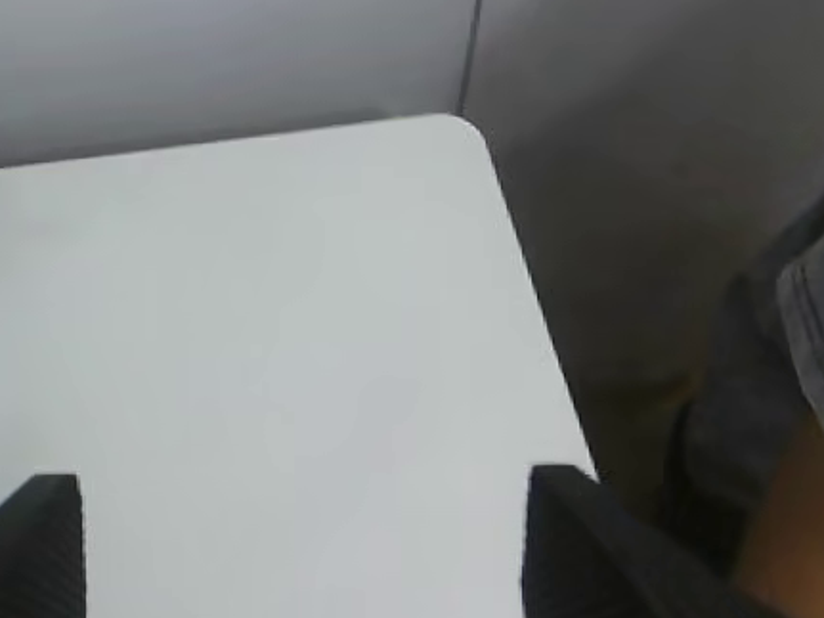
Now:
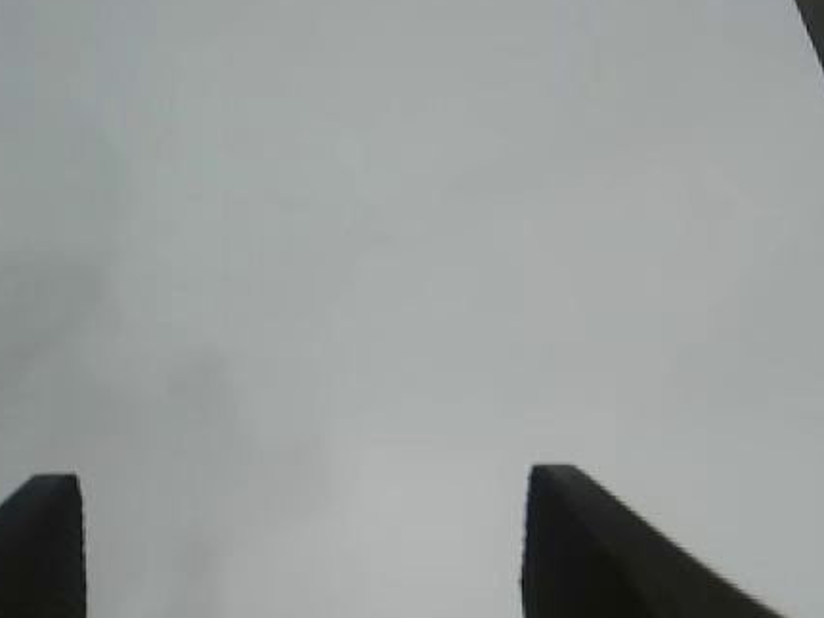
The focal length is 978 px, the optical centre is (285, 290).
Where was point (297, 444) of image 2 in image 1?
out of view
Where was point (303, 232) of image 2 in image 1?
[93, 607]
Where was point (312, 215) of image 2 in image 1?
[101, 584]
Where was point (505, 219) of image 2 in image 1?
[270, 566]
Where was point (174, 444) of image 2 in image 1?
out of view
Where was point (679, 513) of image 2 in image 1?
out of view
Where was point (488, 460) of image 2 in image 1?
out of view
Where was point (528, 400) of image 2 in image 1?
out of view
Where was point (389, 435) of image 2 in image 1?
out of view
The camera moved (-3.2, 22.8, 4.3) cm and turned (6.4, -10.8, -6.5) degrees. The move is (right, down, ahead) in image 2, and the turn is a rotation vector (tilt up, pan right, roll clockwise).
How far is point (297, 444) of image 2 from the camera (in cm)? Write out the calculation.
Same point in image 1: out of view, so can't triangulate
Estimated depth ≈ 36.0 cm
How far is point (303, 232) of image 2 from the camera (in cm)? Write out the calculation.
Same point in image 1: (93, 607)
Lens distortion: small
Without the rotation = (93, 607) rotated by (-6.4, 10.8, 6.5) degrees = (234, 710)
Disparity in y = 710 - 232 = 478 px
Pixels from centre = 710 - 290 = 420 px
Depth = (focal length * move down - pixels from centre * move ahead) / disparity = (978 * 22.8 - 420 * 4.3) / 478 = (22298.4 - 1806) / 478 = 20492.4 / 478 = 42.9 cm
